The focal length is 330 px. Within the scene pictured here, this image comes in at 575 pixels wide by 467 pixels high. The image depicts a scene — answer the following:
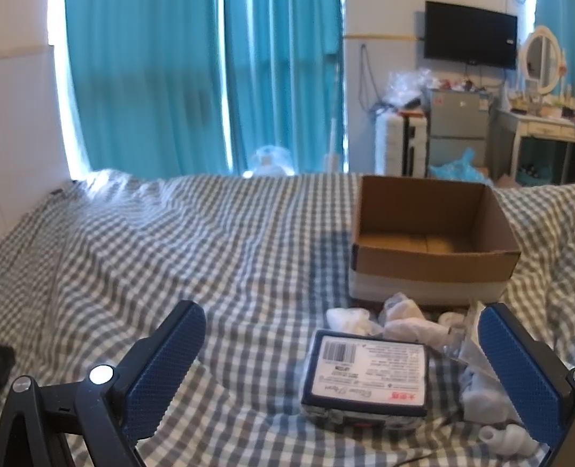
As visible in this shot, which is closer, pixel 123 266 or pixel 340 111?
pixel 123 266

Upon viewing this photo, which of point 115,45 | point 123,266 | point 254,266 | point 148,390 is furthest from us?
point 115,45

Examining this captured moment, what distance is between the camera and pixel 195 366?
0.337 meters

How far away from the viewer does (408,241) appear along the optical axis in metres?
0.529

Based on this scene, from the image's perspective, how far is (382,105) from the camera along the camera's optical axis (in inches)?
80.19

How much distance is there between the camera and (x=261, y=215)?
2.120ft

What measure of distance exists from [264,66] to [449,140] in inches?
55.36

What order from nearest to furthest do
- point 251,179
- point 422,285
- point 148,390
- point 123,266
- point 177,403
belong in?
point 148,390 < point 177,403 < point 422,285 < point 123,266 < point 251,179

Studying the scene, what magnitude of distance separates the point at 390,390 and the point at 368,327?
10.5 centimetres

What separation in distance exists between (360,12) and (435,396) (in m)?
2.310

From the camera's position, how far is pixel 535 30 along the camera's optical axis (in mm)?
1484

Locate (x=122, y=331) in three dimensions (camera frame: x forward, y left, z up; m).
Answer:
(0.347, 0.199, -0.116)

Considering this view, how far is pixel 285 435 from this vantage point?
0.267 metres

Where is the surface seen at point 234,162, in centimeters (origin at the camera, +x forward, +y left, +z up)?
(253.2, 42.1, 55.0)

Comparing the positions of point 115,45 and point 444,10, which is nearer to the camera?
point 115,45

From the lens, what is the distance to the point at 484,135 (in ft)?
5.792

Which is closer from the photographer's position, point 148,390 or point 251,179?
point 148,390

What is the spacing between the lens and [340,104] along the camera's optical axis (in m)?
2.249

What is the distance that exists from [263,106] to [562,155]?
2.390 m

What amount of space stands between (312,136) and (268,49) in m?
0.740

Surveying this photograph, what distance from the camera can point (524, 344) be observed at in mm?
71

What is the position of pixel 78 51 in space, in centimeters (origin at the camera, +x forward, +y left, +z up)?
(92.8, 83.3, 65.4)

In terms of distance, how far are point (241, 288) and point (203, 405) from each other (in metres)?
0.194
